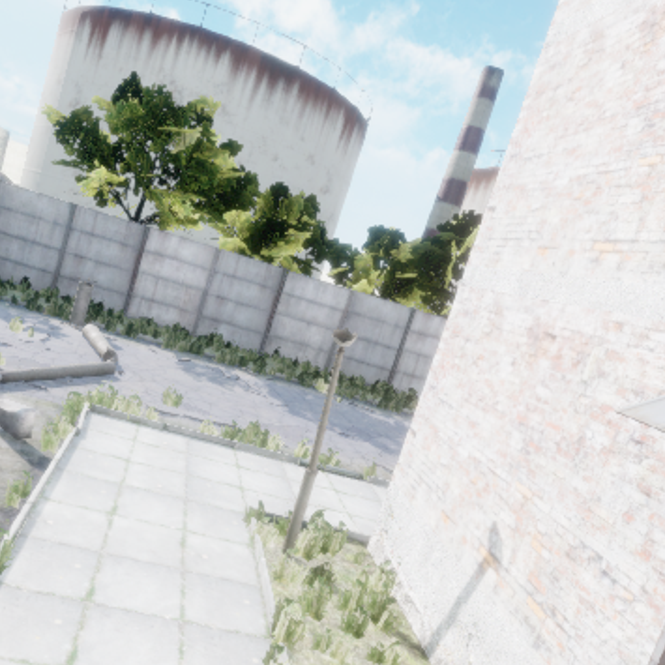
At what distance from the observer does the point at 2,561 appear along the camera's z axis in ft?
19.0

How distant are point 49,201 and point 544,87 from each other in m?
19.2

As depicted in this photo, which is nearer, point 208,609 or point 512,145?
point 208,609

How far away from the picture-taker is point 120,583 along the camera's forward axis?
6.43m

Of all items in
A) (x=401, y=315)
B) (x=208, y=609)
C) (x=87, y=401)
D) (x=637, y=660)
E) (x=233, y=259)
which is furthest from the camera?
(x=401, y=315)

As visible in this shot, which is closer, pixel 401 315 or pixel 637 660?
pixel 637 660

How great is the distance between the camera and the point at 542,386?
22.2 ft

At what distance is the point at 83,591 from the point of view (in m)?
6.06

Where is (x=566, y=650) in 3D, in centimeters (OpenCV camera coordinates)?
(197, 274, 538)

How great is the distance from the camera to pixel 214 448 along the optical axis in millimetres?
11794

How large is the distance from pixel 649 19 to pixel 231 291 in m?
19.1

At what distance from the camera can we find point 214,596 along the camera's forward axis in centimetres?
685

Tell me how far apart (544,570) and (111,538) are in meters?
4.96

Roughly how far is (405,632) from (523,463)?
9.10 ft

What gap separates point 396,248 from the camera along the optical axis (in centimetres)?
2962

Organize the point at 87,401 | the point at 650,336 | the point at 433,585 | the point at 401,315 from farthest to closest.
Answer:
the point at 401,315 → the point at 87,401 → the point at 433,585 → the point at 650,336

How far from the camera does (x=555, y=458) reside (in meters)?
6.23

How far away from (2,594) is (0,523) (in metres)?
1.37

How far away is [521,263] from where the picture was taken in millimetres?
7873

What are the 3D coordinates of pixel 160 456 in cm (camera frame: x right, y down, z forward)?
(-313, 222, 1043)

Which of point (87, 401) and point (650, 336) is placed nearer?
point (650, 336)

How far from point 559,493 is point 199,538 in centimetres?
465

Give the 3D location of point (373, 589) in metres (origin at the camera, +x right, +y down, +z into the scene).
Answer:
(0.50, 3.38, 7.96)
